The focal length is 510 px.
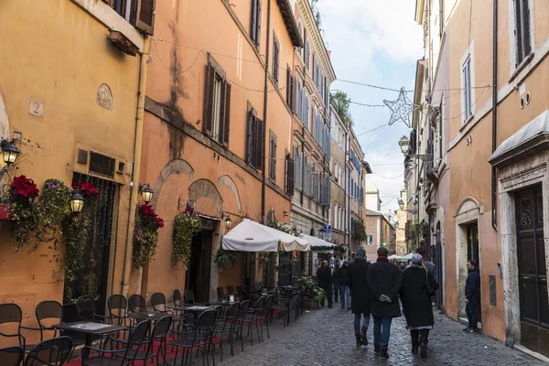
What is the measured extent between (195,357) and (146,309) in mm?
1530

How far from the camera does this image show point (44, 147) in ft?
20.6

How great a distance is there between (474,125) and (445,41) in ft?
18.6

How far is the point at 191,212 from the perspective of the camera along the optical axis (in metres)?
10.2

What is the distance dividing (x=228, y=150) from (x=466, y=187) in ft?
19.7

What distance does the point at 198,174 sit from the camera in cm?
1100

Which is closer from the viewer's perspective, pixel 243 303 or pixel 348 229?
pixel 243 303

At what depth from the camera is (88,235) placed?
24.4 feet

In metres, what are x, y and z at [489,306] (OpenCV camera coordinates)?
(4.41, 2.55, 10.41)

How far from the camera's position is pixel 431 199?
21125 mm

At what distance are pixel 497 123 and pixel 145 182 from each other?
22.0 feet

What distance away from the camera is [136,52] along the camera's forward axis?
8.23 meters

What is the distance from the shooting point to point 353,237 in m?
43.7

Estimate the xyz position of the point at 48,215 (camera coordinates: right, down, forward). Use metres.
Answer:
(-2.71, 0.39, 6.05)

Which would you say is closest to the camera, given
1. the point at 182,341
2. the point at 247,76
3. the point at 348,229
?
the point at 182,341

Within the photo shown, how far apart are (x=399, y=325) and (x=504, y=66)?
712 centimetres

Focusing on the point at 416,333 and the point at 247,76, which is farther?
the point at 247,76

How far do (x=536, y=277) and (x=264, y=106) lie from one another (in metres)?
10.6

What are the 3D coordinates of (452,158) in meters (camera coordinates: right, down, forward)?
(5.05, -0.69, 14.36)

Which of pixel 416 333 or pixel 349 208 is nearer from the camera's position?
pixel 416 333

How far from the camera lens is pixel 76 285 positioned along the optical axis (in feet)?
23.7

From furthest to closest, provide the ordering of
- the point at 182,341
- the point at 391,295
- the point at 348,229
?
the point at 348,229 → the point at 391,295 → the point at 182,341

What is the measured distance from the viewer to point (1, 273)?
5.70m
